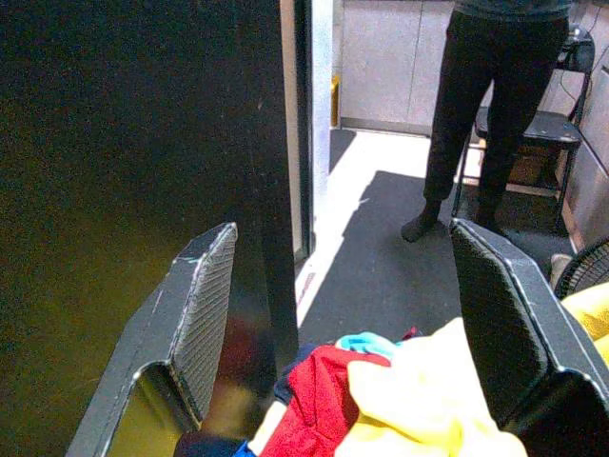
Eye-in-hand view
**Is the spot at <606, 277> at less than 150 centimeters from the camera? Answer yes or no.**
Yes

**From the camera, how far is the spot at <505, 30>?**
104.1 centimeters

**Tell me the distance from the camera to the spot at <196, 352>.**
7.8 centimeters

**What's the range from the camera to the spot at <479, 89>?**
117.4 centimeters

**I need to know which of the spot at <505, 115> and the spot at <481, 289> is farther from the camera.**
The spot at <505, 115>

